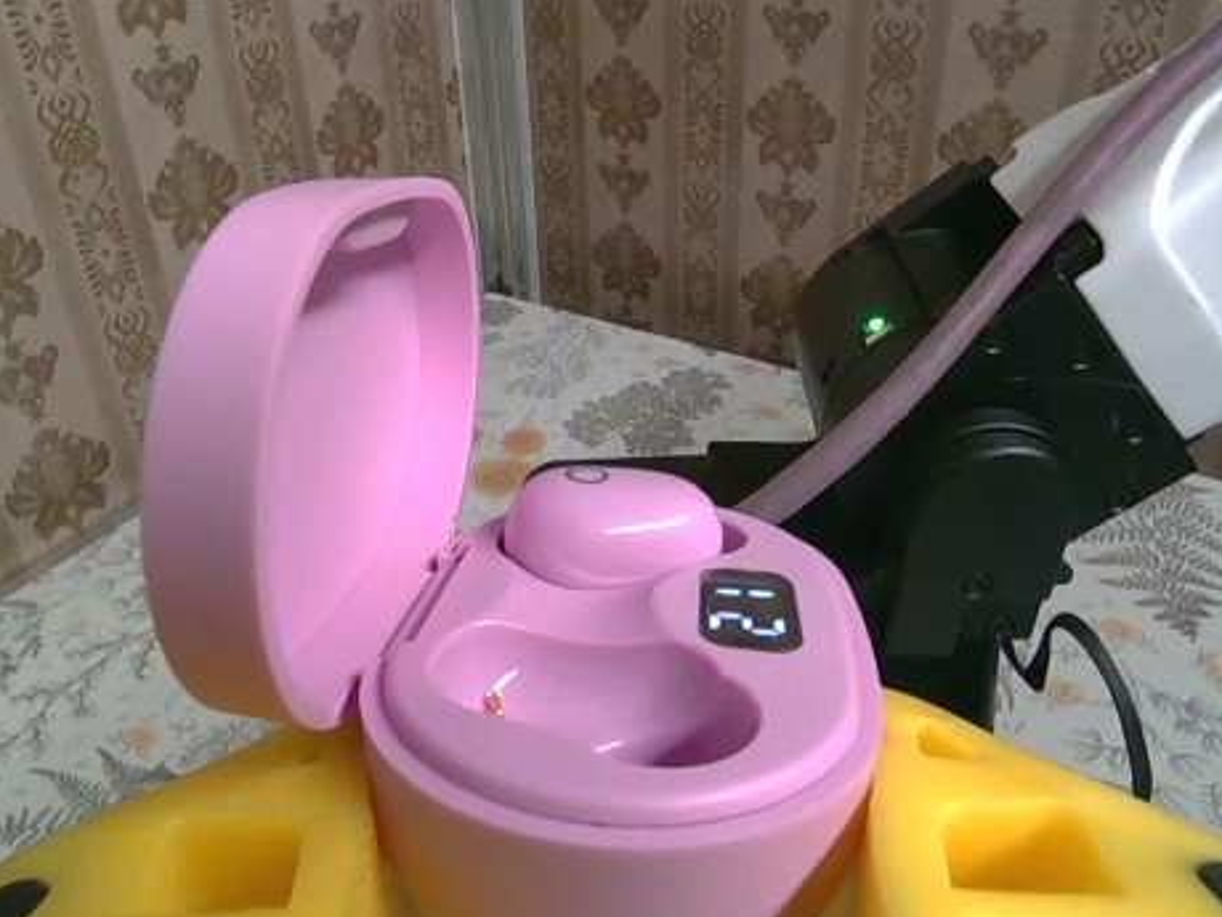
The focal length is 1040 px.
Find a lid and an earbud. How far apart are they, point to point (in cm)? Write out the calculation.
Lid: at (314, 384), depth ≈ 8.8 cm
Earbud: at (585, 524), depth ≈ 9.4 cm
Difference in the image plane ≈ 2.6 cm
Depth difference = 9.4 - 8.8 = 0.6 cm
Straight-line distance = sqrt(difference in the image plane^2 + depth difference^2) = sqrt(2.6^2 + 0.6^2) = 2.7 cm
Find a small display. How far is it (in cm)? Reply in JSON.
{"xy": [745, 604], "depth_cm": 8.8}
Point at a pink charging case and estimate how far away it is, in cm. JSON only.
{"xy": [622, 788], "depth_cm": 6.3}
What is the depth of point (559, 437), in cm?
69.1
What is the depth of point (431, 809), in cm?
6.5
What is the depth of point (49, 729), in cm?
48.7
